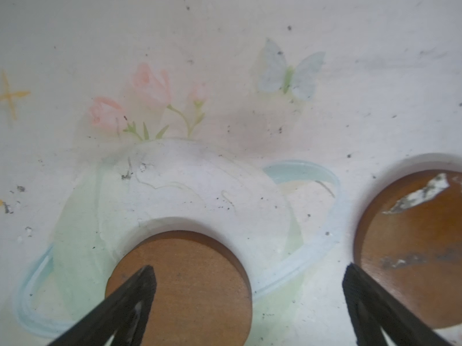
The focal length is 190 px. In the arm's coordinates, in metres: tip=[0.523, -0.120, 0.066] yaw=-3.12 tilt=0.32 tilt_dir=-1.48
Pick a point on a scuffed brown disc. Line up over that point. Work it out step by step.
Scuffed brown disc: pixel (439, 253)
Where the gripper would land: (253, 226)
Gap right in the image ≈ 0.134 m
Gap up in the image ≈ -0.015 m
Image right, in the arm's axes = (cos(yaw), sin(yaw)) = (cos(-3.12), sin(-3.12)) = (-1.000, -0.022)
Image up, in the arm's axes = (-sin(yaw), cos(yaw)) = (0.022, -1.000)
Move = gap right · image right + gap up · image up = 0.134 · (-1.000, -0.022) + (-0.015) · (0.022, -1.000) = (-0.134, 0.012) m
Target = tip + move = (0.523, -0.120) + (-0.134, 0.012) = (0.389, -0.108) m
Length of the move = √((-0.134)² + 0.012²) = 0.135 m
Already lined up (within 0.02 m)? 0.135 ≥ 0.02, so no
